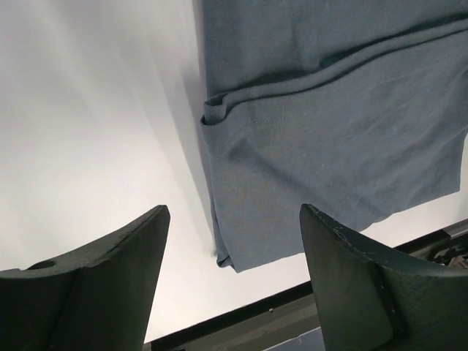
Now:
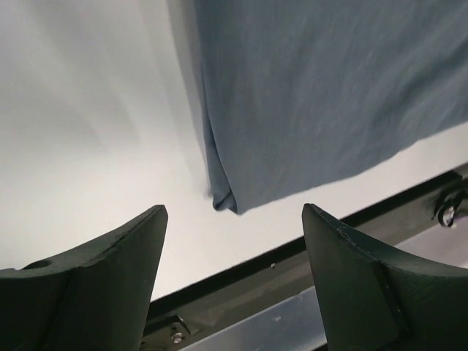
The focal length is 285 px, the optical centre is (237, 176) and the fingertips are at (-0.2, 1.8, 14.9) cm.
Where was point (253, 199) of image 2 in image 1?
[250, 260]
